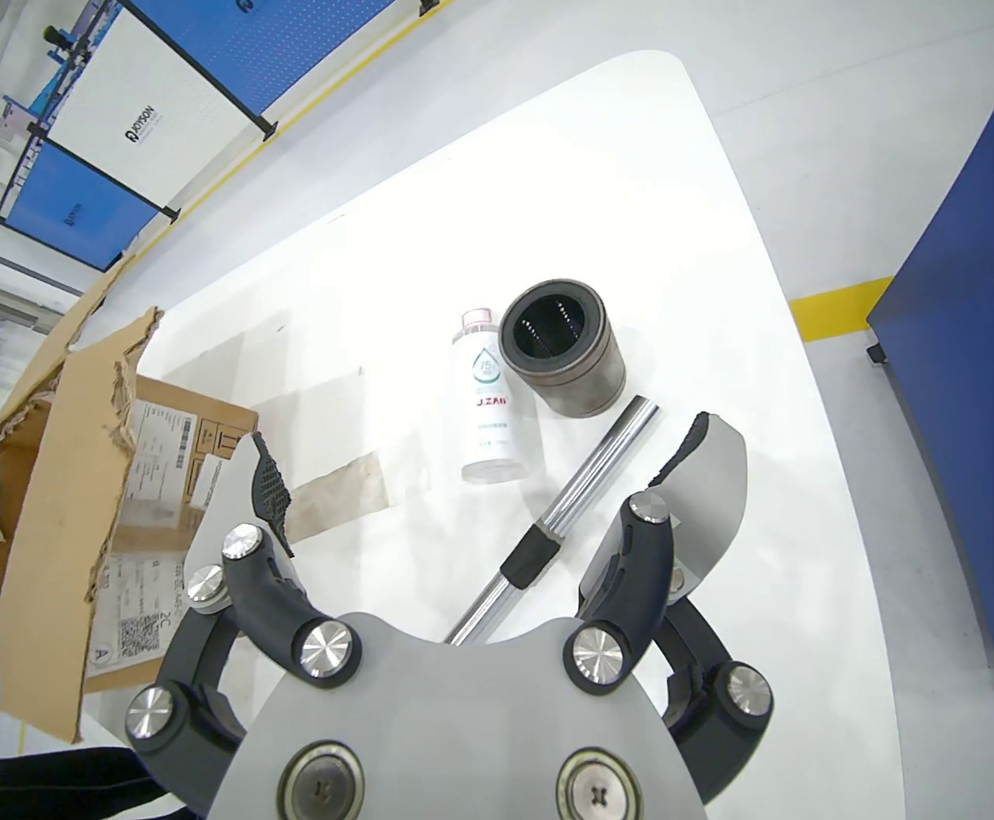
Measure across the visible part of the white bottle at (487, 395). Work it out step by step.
Physical span ≈ 3.1 cm
Edge pixels: (458, 402), (509, 391)
Span in the image = √((509 − 458)² + (402 − 391)²) = 52 px
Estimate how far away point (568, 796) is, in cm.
4.4
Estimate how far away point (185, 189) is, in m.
3.105
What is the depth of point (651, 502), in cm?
8.2
